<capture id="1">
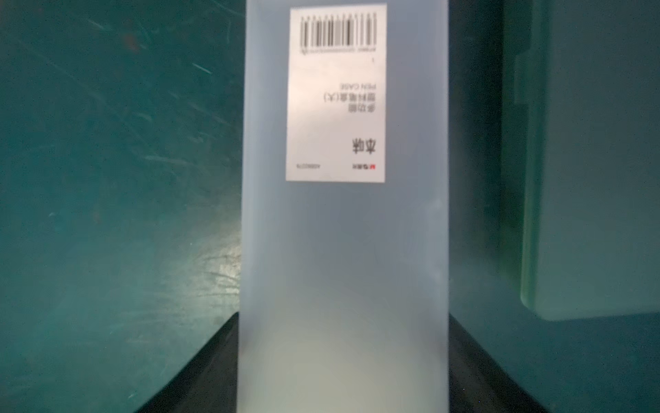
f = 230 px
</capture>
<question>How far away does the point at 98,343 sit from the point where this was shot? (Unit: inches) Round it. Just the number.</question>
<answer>6</answer>
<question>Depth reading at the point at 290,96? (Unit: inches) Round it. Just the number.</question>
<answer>3</answer>
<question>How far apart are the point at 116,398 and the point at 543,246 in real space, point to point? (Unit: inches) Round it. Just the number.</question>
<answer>10</answer>
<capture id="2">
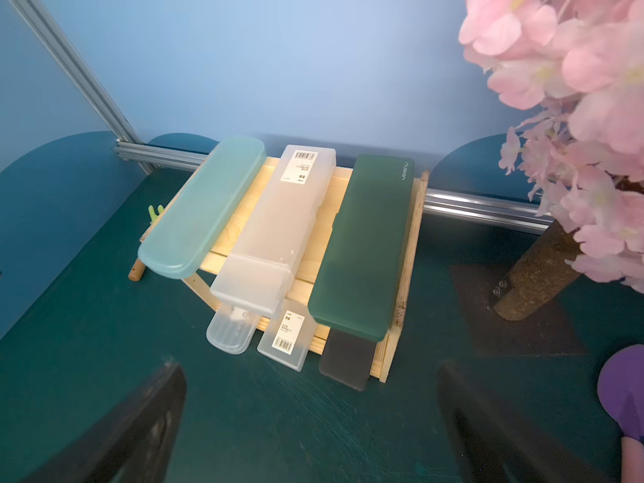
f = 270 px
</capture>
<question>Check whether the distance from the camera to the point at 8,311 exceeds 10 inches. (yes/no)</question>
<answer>yes</answer>
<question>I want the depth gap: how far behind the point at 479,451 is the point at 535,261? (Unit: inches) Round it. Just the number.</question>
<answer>10</answer>
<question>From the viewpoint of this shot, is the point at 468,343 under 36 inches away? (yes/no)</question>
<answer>yes</answer>
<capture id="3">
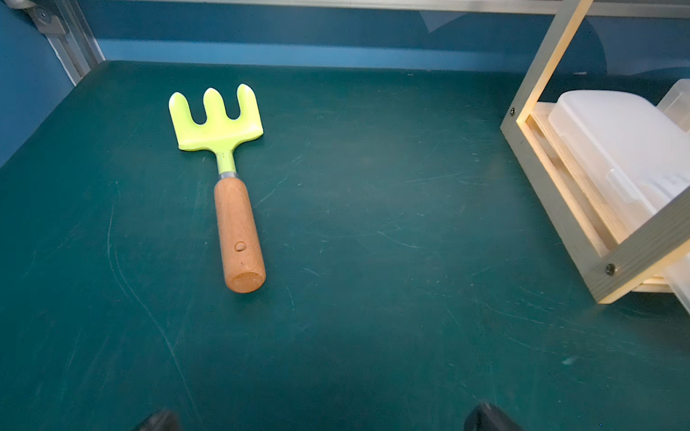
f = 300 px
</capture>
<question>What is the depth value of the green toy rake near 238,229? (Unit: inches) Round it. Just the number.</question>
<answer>7</answer>
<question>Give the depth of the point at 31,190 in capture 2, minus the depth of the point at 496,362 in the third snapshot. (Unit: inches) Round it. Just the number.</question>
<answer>15</answer>
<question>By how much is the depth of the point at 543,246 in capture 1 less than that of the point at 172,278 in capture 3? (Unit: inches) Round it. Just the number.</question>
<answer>3</answer>
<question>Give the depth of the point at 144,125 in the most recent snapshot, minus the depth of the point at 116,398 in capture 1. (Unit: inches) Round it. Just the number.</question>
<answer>5</answer>
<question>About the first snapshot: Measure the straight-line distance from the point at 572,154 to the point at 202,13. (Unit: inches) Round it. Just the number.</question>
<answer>7</answer>
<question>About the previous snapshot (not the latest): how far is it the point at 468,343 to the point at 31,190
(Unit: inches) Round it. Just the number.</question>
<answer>35</answer>
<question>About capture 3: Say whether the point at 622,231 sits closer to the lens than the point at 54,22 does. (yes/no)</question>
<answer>yes</answer>
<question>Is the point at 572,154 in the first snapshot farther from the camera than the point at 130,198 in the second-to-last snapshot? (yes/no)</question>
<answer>no</answer>
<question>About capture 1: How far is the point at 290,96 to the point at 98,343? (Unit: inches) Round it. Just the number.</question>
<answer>7</answer>
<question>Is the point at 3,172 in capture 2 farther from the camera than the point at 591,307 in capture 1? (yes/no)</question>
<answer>yes</answer>
